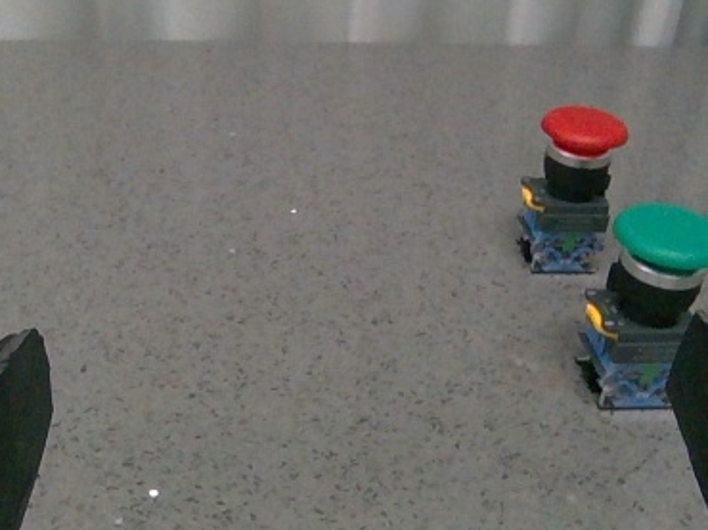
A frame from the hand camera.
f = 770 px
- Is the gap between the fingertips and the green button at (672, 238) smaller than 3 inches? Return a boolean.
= false
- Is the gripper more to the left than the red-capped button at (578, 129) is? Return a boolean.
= true
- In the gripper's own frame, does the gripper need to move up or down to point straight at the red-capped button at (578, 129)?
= down
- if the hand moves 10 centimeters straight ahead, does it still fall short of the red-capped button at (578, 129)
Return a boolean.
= true
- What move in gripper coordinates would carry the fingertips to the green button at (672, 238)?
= 5.2 inches right, then 3.2 inches down, then 5.8 inches forward
